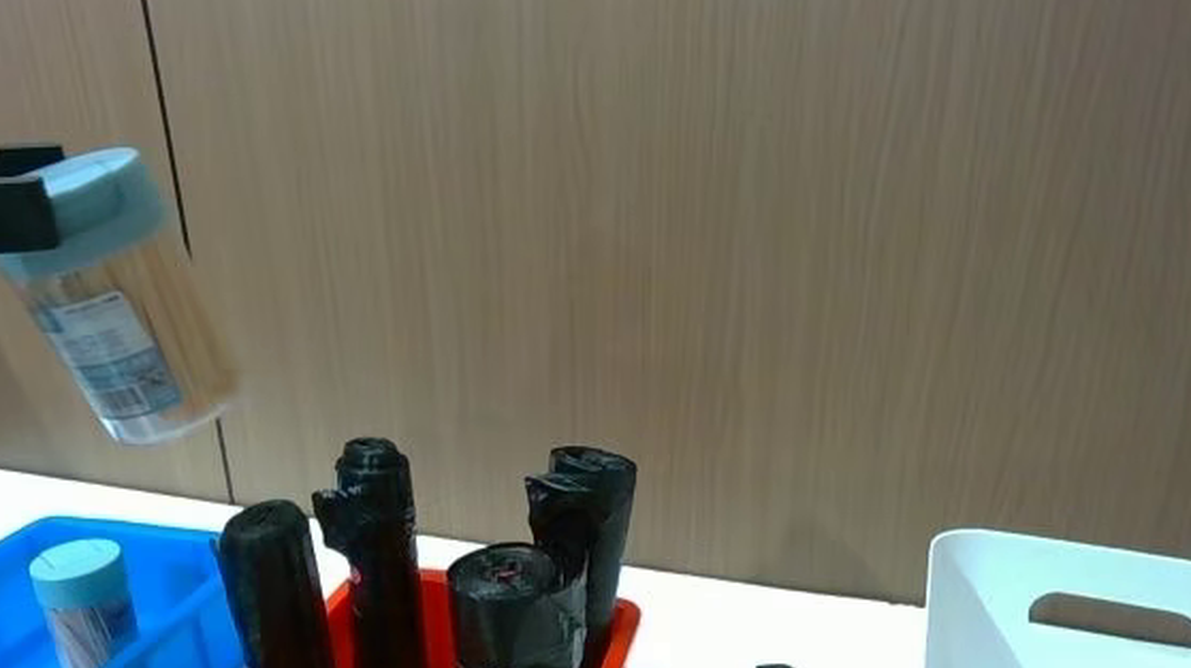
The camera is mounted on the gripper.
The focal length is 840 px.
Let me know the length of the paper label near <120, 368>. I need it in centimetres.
3.8 centimeters
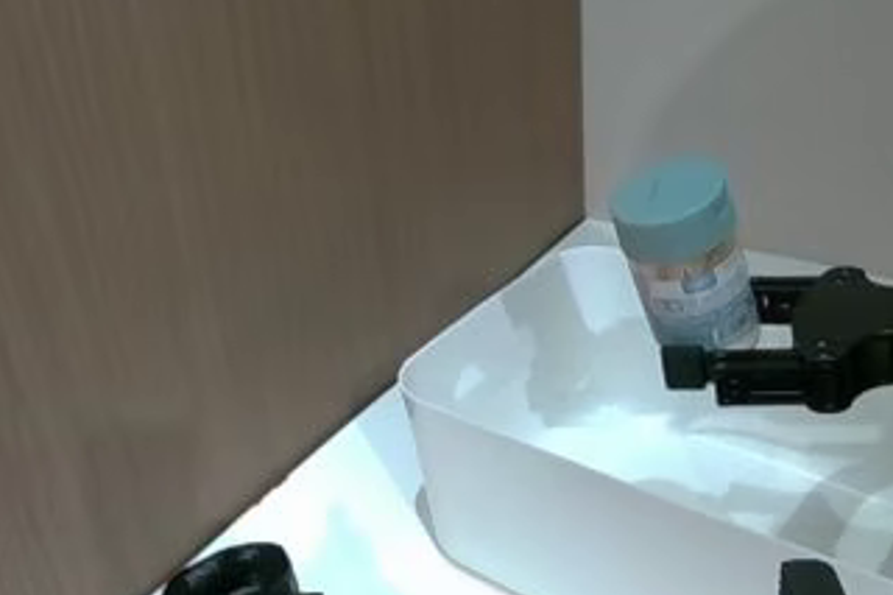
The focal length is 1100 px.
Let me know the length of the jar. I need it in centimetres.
7.7 centimeters
